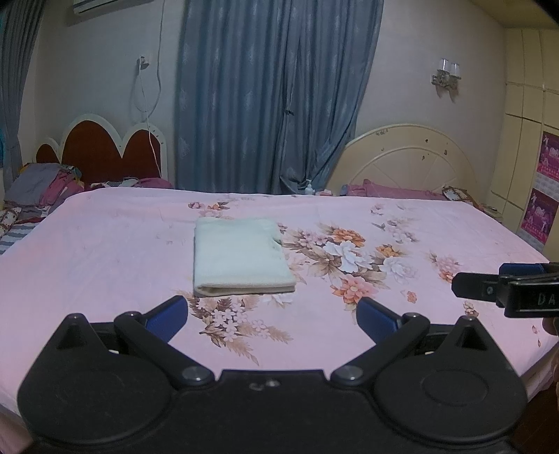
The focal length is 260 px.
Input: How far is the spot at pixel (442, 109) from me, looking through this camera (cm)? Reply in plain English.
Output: About 181.4 cm.
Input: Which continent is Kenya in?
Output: Kenya is in Africa.
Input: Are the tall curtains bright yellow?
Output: No, they're blue-grey.
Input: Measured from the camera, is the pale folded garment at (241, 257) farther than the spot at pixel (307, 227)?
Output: No
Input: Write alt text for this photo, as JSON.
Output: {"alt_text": "A gripper with two dark rounded fingers in front of a pink floral bedspread with a pale folded cloth on it."}
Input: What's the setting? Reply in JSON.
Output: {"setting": "bedroom"}
